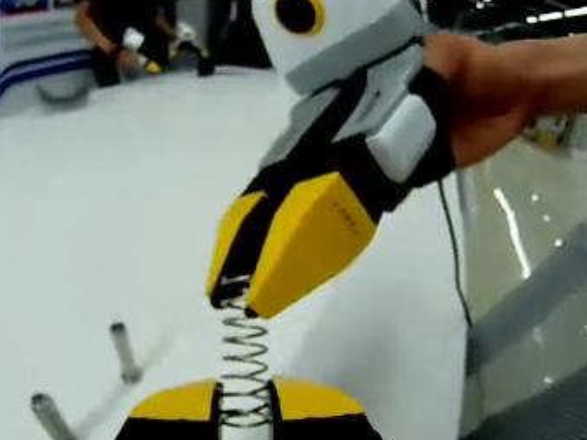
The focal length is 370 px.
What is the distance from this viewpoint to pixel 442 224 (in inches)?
20.25

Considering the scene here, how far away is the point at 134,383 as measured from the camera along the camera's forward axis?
0.24 meters

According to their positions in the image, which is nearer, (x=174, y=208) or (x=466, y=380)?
(x=466, y=380)

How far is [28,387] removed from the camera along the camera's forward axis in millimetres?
208

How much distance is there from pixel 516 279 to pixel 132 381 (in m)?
2.15

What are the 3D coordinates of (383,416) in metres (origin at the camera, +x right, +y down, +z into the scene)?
(0.073, 0.147, 0.245)

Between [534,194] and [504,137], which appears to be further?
[534,194]

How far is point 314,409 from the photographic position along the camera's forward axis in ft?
0.29

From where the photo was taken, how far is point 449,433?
0.757 feet

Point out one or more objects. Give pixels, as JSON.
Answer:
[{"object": "spring", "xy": [246, 368]}, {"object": "mesh chair", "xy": [577, 357]}]

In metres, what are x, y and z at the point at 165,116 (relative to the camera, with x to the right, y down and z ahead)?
(-0.316, -0.260, 0.854)

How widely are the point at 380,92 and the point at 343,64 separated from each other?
0.04 metres

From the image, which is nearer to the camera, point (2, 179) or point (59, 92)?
point (2, 179)

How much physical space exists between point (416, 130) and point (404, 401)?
0.22m

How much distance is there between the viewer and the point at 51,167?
546mm

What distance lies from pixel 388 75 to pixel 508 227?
8.795 ft

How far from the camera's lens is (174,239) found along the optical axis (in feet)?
1.34

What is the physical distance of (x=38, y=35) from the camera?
1692mm
